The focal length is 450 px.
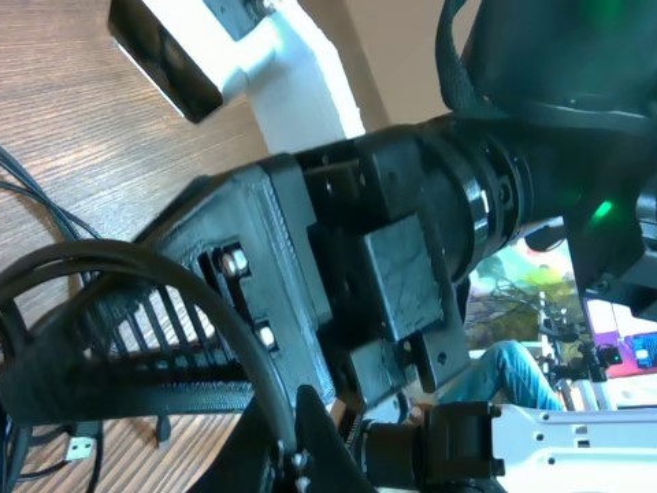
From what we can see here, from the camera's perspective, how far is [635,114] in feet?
0.46

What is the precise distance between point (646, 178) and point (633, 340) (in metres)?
2.40

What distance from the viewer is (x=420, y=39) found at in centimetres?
75.3

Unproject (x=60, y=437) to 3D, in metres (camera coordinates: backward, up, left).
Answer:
(-0.236, -0.108, 0.151)

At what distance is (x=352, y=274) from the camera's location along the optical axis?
10.7 centimetres

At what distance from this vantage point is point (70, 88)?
0.933 ft

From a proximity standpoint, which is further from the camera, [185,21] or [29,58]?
[29,58]

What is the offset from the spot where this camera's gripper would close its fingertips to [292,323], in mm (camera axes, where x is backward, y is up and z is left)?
(-17, 15, 0)

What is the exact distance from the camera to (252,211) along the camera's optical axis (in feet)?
0.35

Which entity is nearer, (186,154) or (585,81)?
(585,81)

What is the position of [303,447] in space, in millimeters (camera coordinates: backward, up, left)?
(-65, -30, 4)

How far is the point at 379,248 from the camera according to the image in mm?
102

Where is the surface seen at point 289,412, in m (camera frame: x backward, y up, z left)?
(-0.071, -0.027, 0.006)

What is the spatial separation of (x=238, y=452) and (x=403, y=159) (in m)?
0.07

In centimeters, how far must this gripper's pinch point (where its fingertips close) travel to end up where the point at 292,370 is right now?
1.8

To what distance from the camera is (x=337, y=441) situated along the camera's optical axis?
0.07 m

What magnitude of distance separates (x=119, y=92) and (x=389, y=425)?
1.285ft

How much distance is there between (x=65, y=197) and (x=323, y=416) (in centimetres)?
26.0

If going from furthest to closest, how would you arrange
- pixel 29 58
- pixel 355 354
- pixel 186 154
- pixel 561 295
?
pixel 561 295 > pixel 186 154 > pixel 29 58 > pixel 355 354

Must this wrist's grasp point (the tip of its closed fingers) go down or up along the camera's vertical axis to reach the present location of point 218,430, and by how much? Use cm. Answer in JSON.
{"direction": "down", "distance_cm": 10.9}

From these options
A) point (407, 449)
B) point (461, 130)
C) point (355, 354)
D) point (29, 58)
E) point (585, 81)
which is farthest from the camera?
point (407, 449)

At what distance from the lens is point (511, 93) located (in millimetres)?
138

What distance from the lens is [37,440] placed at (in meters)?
0.22

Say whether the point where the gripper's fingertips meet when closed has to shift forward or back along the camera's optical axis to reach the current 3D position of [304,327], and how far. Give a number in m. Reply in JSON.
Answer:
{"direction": "forward", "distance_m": 0.017}

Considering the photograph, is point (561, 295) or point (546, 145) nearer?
point (546, 145)

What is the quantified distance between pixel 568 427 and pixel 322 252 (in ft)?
1.12

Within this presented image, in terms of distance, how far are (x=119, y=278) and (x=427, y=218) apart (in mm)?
76
